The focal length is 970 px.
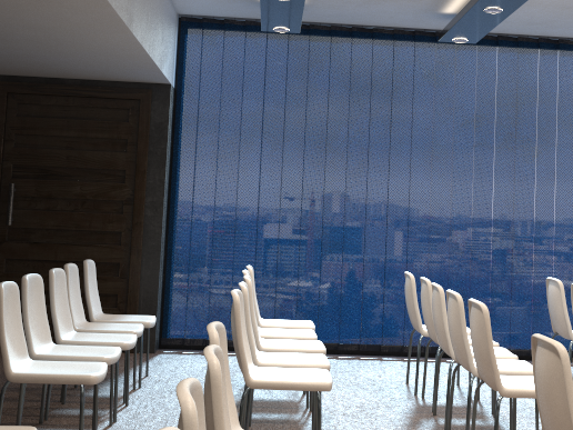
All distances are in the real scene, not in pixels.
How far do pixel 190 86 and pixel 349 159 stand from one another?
167 cm

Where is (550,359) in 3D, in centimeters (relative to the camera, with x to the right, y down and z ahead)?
(96, 52, 354)

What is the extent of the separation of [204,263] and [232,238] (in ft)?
1.14

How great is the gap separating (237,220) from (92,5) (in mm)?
3907

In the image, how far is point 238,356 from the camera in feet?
16.7

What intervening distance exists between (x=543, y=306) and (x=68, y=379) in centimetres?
563

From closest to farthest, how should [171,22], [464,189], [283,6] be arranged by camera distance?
[283,6] < [171,22] < [464,189]

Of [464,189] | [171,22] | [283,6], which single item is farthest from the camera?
[464,189]

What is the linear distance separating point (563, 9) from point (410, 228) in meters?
2.53

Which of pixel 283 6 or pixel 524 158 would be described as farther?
pixel 524 158

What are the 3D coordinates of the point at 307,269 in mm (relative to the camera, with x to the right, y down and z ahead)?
(199, 508, 9289)

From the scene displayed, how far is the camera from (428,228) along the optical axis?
9338 millimetres

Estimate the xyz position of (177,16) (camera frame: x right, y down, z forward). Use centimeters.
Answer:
(-104, -189, 920)

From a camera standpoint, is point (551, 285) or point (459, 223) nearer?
point (551, 285)

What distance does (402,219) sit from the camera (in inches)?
367

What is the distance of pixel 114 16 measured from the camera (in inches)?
233

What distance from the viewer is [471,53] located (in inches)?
367

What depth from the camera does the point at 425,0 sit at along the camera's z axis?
26.4ft

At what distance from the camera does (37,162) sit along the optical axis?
904cm

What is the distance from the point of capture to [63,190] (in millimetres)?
9047

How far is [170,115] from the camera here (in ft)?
30.0

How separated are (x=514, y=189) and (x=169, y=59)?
11.5ft

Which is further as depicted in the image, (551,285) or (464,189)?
(464,189)
